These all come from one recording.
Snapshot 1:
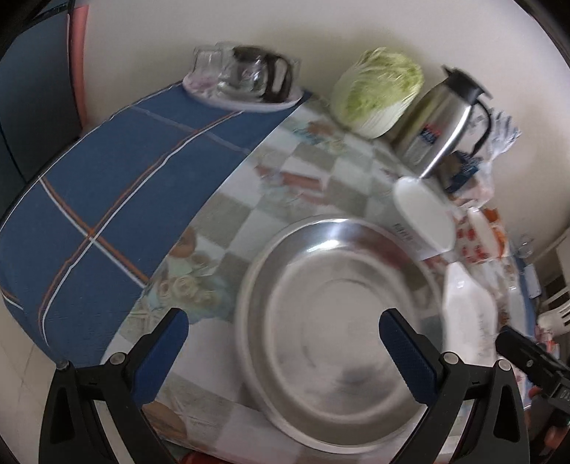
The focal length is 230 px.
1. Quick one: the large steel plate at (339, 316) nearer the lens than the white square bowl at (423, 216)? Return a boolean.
True
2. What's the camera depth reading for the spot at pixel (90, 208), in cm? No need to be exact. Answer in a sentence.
Seen from the camera, the spot at pixel (90, 208) lies at a depth of 19 centimeters.
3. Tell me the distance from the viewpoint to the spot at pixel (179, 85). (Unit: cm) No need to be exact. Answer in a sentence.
From the lens, the spot at pixel (179, 85) is about 39 centimeters away.
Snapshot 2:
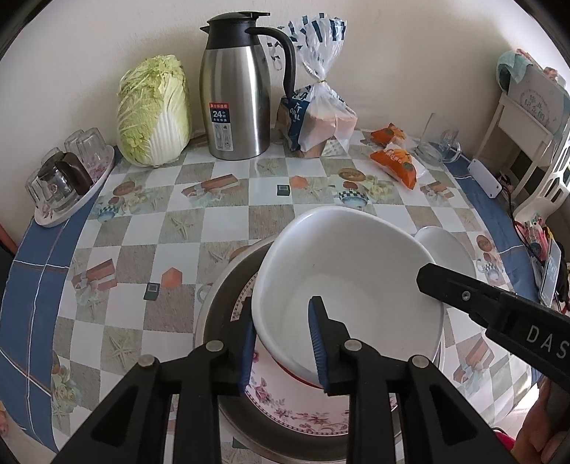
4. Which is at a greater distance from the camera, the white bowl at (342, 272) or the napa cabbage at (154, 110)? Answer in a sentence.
Ranking the white bowl at (342, 272) and the napa cabbage at (154, 110) by depth, the farther comes out as the napa cabbage.
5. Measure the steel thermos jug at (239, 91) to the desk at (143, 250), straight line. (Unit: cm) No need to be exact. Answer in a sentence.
Measured point to point, the steel thermos jug at (239, 91) and the desk at (143, 250) are 28 centimeters apart.
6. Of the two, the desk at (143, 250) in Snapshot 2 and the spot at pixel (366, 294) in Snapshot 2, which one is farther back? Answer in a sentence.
Between the desk at (143, 250) in Snapshot 2 and the spot at pixel (366, 294) in Snapshot 2, the object deeper in the scene is the desk at (143, 250) in Snapshot 2.
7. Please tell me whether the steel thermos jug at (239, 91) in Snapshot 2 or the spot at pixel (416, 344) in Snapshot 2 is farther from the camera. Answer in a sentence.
Ranking the steel thermos jug at (239, 91) in Snapshot 2 and the spot at pixel (416, 344) in Snapshot 2 by depth, the farther comes out as the steel thermos jug at (239, 91) in Snapshot 2.
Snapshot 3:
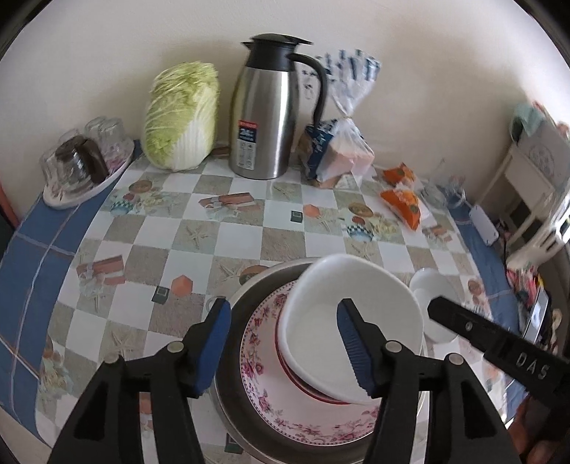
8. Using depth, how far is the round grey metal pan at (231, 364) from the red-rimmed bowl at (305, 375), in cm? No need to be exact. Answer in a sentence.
A straight line from the round grey metal pan at (231, 364) to the red-rimmed bowl at (305, 375) would be 9 centimeters long.
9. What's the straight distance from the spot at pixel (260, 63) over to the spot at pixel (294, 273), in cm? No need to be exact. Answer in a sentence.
The spot at pixel (260, 63) and the spot at pixel (294, 273) sit about 32 centimeters from each other.
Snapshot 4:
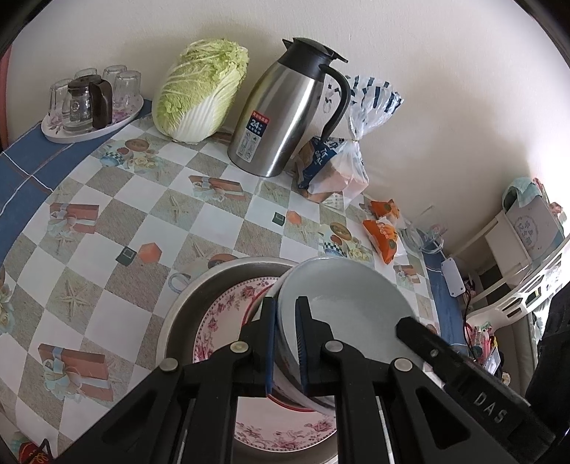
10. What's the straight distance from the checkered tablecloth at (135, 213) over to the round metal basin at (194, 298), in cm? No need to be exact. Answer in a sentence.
The actual distance between the checkered tablecloth at (135, 213) and the round metal basin at (194, 298) is close to 17 centimeters.
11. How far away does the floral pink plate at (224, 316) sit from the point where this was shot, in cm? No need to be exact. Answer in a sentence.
The depth at the floral pink plate at (224, 316) is 20 centimeters.
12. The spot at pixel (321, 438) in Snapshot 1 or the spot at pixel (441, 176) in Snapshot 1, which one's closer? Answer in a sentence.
Depth-wise, of the spot at pixel (441, 176) in Snapshot 1 and the spot at pixel (321, 438) in Snapshot 1, the nearer is the spot at pixel (321, 438) in Snapshot 1.
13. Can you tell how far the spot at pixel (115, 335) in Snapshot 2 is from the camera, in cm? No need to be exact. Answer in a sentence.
The range from the camera to the spot at pixel (115, 335) in Snapshot 2 is 20 centimeters.
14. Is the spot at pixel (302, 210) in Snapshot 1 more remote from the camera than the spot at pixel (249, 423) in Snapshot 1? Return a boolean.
True
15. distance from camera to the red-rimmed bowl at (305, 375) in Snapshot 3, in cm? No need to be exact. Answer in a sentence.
Seen from the camera, the red-rimmed bowl at (305, 375) in Snapshot 3 lies at a depth of 11 centimeters.
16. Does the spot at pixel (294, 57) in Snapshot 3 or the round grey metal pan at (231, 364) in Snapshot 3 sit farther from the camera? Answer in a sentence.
Of the spot at pixel (294, 57) in Snapshot 3 and the round grey metal pan at (231, 364) in Snapshot 3, the camera is farther from the spot at pixel (294, 57) in Snapshot 3.
